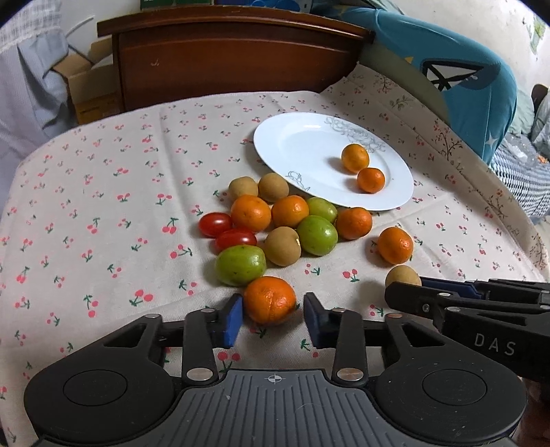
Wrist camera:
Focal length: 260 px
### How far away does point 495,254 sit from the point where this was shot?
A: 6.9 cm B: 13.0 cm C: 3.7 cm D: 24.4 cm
D

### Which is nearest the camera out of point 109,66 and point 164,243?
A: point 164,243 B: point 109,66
A

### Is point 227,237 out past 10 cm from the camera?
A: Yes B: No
A

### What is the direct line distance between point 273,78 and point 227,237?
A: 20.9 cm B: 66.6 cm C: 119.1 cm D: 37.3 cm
D

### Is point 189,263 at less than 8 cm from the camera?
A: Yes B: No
B

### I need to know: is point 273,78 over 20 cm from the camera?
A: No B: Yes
B

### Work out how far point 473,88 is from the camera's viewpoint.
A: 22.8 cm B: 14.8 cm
A

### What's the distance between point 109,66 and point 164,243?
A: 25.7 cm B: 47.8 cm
B

